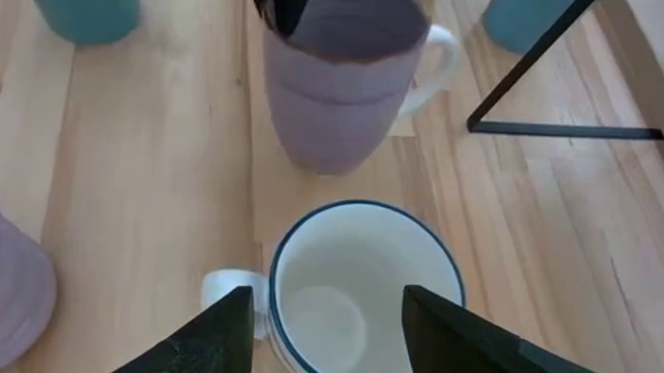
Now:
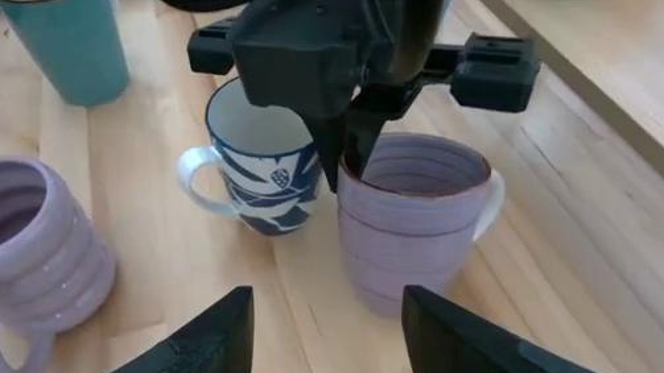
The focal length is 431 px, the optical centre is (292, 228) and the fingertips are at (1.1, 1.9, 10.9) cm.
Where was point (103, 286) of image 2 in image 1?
[41, 317]
